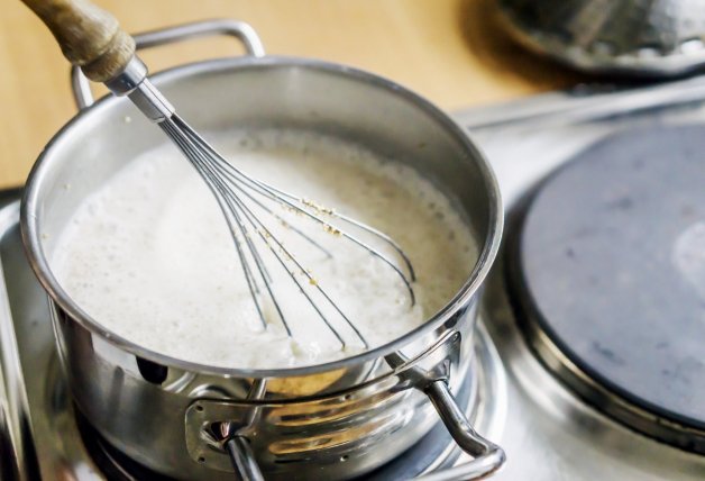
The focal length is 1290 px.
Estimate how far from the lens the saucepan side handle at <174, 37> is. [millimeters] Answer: Approximately 561 mm.
